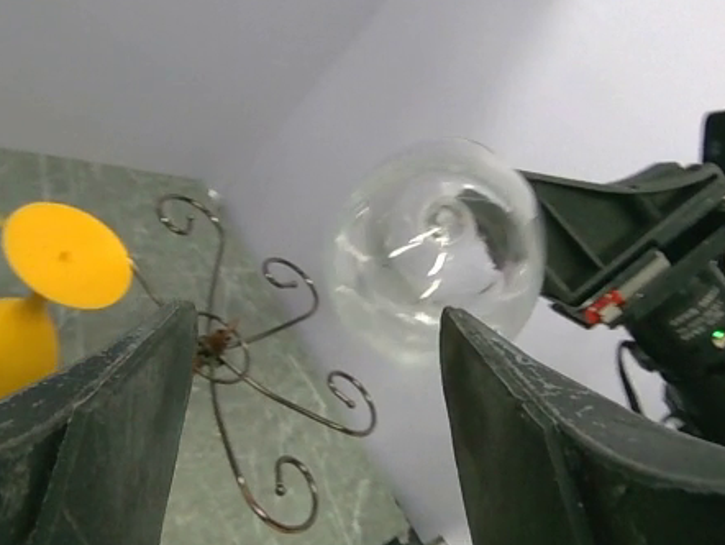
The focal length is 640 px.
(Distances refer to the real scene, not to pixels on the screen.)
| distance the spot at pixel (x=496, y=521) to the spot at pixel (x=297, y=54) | 1035 millimeters |
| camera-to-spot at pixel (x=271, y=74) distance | 1044 millimeters |
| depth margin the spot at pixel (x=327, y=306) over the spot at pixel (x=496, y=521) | 1010 millimeters |
